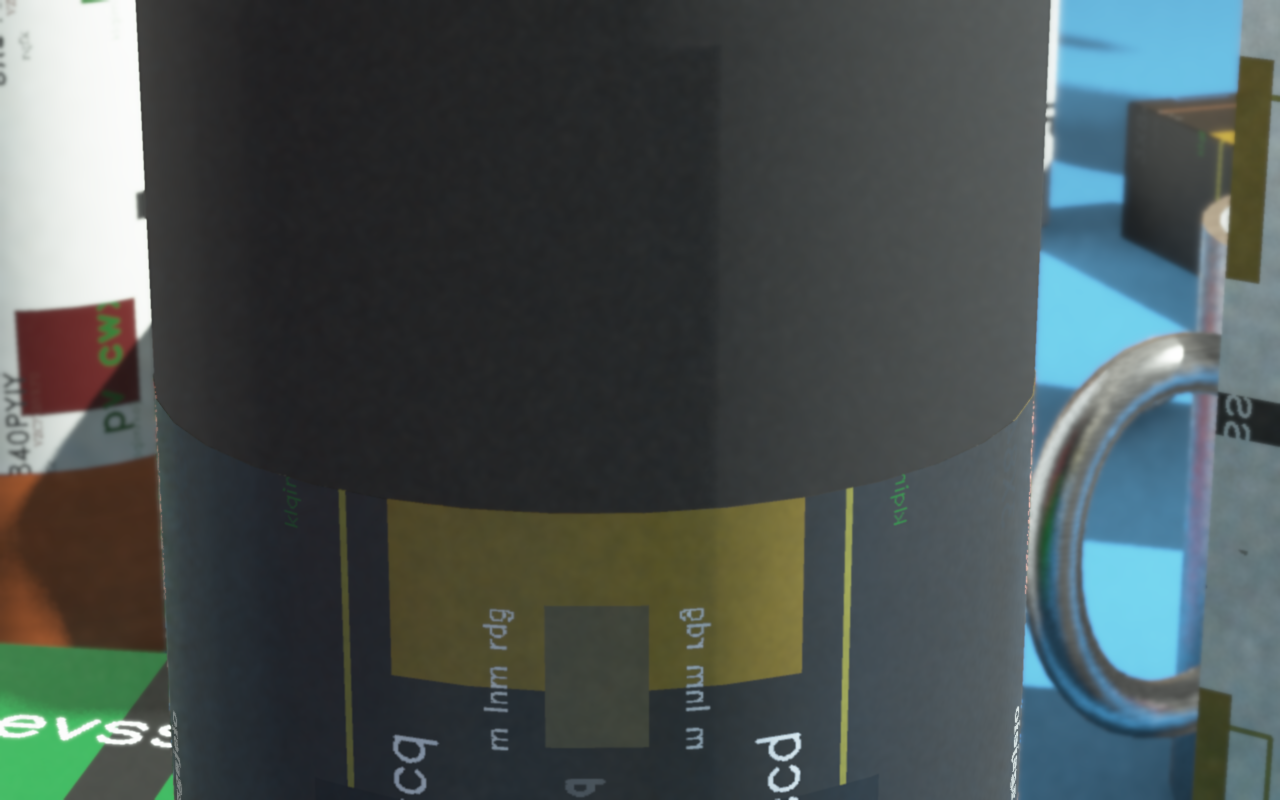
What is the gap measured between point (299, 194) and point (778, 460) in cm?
4.1

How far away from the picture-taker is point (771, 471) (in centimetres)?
23.4

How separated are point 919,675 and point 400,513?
4.5cm

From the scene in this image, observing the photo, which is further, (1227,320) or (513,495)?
(1227,320)

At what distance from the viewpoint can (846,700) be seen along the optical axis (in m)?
0.244

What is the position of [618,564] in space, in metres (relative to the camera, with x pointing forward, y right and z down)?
(0.234, -0.002, 0.012)

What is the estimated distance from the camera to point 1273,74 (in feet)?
1.336

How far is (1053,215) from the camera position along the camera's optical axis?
0.900 meters

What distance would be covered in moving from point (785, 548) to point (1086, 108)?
0.815 m

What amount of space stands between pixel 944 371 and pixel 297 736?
5.9 cm

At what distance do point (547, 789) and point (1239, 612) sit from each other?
21.2 centimetres

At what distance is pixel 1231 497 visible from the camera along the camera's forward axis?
42.7cm

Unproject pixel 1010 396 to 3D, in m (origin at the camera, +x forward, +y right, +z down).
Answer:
(0.252, 0.030, 0.000)

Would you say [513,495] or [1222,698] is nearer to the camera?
[513,495]

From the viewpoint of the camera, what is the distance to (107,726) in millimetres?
409

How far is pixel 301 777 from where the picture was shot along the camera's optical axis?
0.248m

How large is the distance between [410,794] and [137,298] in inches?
13.26

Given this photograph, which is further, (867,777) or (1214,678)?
(1214,678)

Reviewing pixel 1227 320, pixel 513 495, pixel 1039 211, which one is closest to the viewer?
pixel 513 495

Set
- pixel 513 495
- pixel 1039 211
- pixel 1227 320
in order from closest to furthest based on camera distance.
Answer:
1. pixel 513 495
2. pixel 1039 211
3. pixel 1227 320

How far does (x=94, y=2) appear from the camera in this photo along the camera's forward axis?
0.547 metres

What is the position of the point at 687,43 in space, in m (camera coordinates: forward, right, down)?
(0.222, 0.003, -0.026)

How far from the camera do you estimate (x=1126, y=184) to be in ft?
2.850
